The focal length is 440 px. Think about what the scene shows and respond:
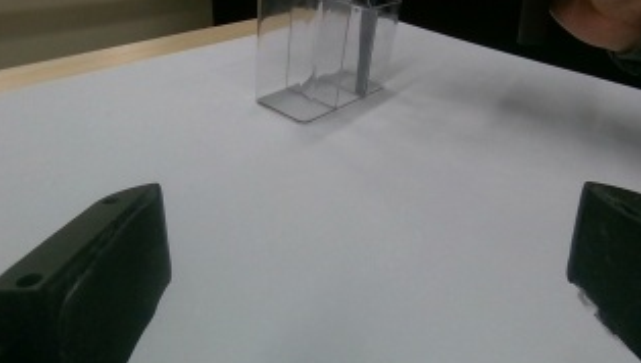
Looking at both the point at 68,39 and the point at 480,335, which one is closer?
the point at 480,335

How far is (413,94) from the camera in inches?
17.22

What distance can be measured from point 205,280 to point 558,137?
329 millimetres

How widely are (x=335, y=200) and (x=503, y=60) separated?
1.273ft

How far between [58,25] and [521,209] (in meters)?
1.56

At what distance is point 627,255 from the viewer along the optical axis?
84mm

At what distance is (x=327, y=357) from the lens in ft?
0.62

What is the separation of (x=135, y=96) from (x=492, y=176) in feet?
0.96

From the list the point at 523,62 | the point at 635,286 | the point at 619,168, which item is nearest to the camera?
the point at 635,286

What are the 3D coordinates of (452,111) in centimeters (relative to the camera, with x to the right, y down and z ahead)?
(12.3, -6.6, 41.3)

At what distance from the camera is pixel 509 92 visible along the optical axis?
0.47m

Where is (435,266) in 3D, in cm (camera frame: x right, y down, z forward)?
(6.3, 4.6, 24.2)

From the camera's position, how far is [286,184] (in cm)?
29.1

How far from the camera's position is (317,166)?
0.31m

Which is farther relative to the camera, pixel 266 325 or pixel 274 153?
pixel 274 153

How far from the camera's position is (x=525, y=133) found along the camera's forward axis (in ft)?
1.28

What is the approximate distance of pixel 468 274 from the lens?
240 millimetres
